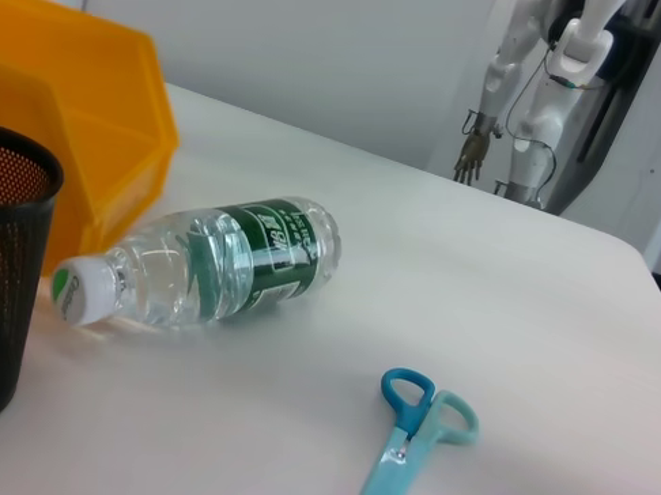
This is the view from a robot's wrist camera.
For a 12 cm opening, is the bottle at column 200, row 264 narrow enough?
Yes.

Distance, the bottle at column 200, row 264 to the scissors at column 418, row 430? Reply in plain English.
~13.4 cm

